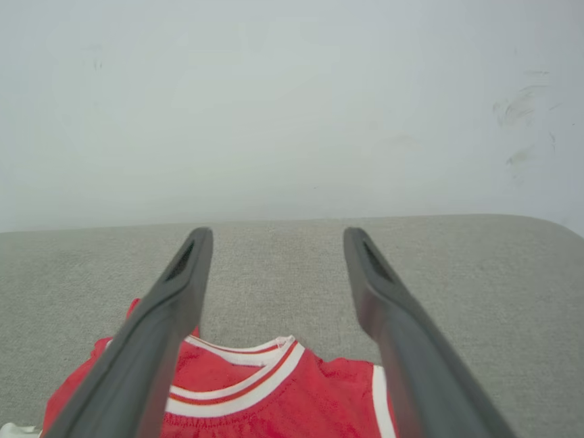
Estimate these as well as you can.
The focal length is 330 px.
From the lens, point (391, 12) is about 51.5 cm away.
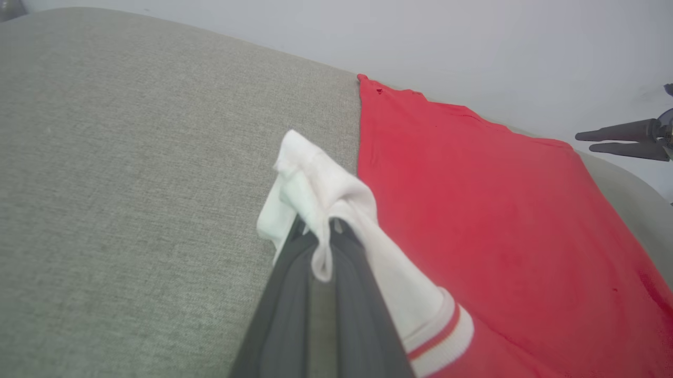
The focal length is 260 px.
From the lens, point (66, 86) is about 20.0 cm away.
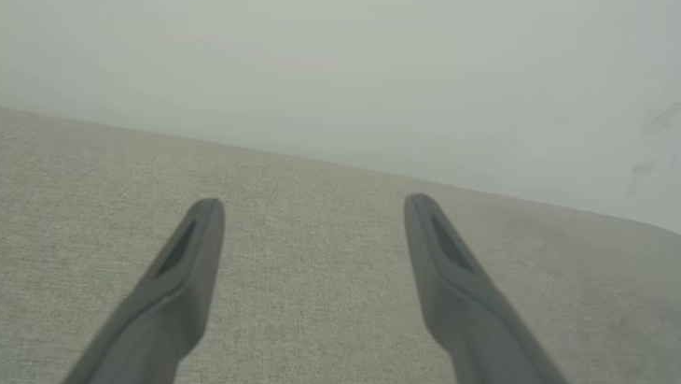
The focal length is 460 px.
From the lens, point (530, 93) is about 68.4 cm away.
